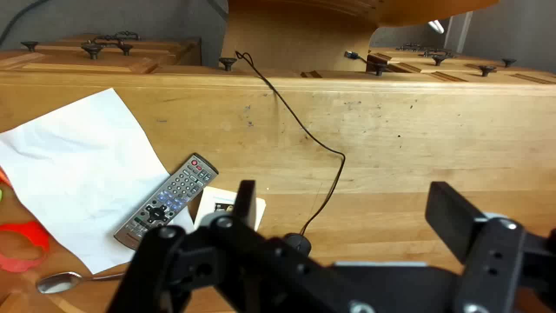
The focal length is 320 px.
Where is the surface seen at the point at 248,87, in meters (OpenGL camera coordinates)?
(-0.045, 0.101, -0.454)

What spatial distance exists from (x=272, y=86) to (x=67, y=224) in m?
0.39

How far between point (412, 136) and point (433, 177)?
96 mm

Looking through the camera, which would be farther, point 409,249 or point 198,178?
point 409,249

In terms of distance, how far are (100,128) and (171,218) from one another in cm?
17.0

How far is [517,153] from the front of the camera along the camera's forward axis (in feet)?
1.83

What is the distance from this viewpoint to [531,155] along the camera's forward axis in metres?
0.56

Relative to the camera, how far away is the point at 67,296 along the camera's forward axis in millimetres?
563

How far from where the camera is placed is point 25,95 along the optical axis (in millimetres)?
422

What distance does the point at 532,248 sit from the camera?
11.1 centimetres

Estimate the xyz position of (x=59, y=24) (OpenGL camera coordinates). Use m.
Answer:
(-0.750, 0.451, -1.085)

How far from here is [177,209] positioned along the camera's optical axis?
0.50 metres

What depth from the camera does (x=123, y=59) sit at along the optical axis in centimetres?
51.6

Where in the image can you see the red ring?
(37, 232)

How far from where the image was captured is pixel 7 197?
18.69 inches

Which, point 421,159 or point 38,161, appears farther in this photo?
point 421,159

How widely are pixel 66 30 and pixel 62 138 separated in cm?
87.4
